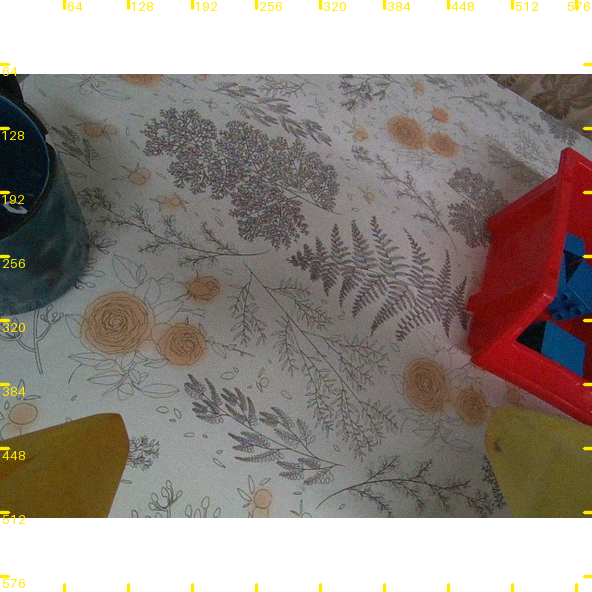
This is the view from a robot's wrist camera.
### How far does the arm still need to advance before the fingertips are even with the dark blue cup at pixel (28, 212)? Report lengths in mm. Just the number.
76

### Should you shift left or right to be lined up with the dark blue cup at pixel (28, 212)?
left

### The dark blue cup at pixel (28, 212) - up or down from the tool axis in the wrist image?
up

